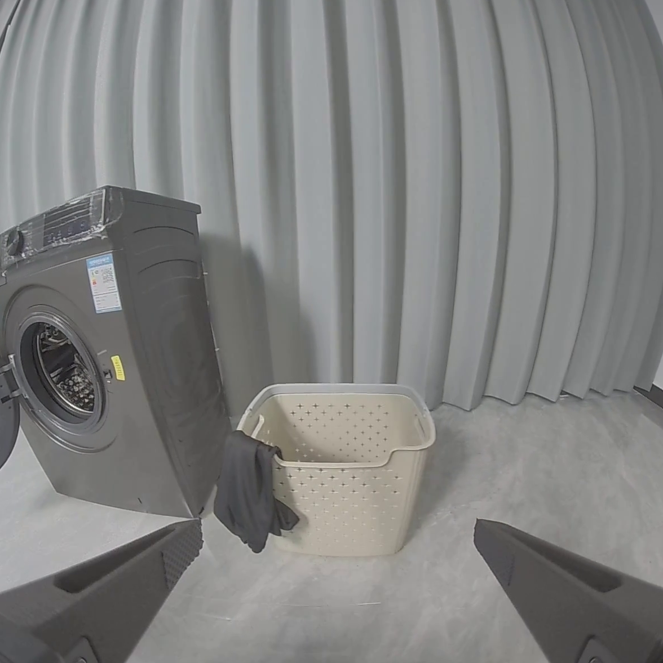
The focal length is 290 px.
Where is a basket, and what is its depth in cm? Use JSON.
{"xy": [348, 466], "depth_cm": 51.9}
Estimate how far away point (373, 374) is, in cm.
115.5
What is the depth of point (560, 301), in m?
1.042
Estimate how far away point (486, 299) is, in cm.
101.6
